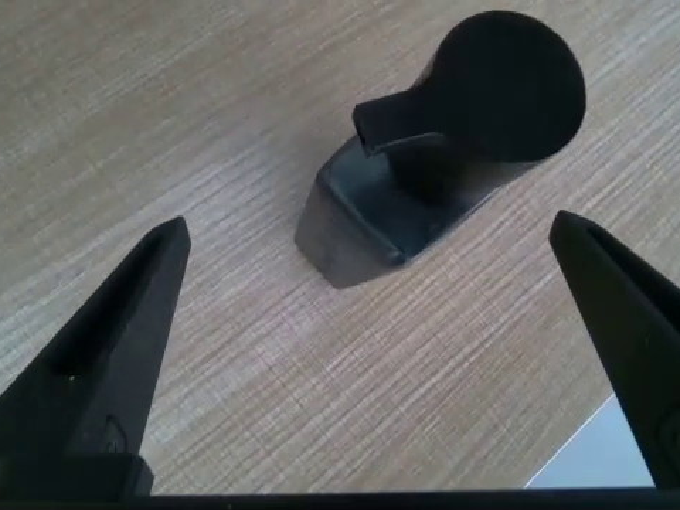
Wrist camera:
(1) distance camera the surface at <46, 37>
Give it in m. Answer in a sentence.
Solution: The camera is separated from the surface at <46, 37> by 0.201 m.
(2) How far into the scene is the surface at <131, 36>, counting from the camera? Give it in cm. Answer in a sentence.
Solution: From the viewpoint of this photo, the surface at <131, 36> is 20.8 cm away.
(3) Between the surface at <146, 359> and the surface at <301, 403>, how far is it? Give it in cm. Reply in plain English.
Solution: Straight-line distance, the surface at <301, 403> to the surface at <146, 359>: 12.0 cm.
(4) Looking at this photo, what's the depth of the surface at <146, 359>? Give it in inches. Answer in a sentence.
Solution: Looking through the camera, the surface at <146, 359> is about 3.5 in away.
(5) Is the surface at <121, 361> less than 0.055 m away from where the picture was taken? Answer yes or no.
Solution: no
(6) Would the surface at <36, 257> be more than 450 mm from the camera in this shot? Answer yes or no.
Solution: no
